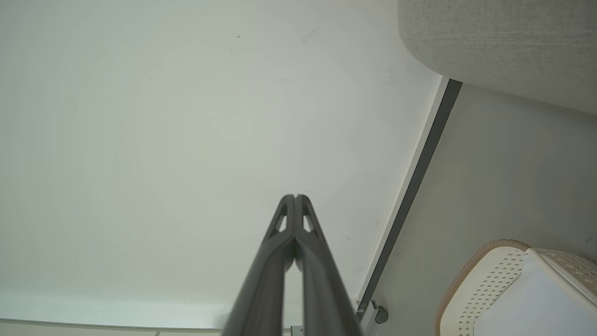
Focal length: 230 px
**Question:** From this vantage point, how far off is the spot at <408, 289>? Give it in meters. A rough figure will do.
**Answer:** 0.77 m.

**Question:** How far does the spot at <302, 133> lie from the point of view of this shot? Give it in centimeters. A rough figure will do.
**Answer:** 66 cm.

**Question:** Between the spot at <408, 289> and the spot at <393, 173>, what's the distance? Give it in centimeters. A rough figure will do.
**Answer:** 42 cm.

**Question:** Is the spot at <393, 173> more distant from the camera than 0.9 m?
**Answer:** No.

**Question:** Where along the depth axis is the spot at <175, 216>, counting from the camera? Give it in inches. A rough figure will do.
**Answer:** 30 in.

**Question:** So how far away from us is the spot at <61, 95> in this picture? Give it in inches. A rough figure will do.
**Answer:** 22 in.

